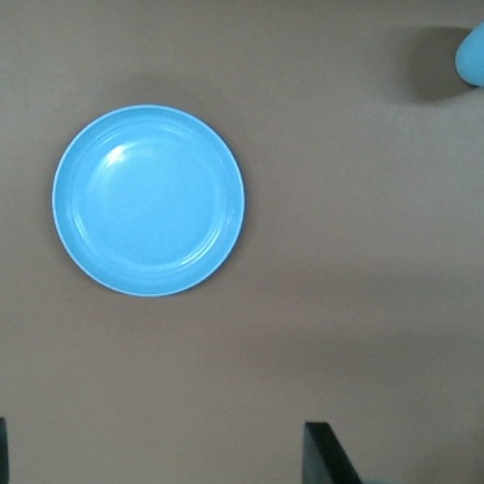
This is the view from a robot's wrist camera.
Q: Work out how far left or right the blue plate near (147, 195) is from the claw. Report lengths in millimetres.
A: left 34
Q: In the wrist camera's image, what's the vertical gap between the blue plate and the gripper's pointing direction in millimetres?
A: up 74
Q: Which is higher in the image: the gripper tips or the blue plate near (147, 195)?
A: the blue plate near (147, 195)
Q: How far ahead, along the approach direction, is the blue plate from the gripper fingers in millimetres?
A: 385
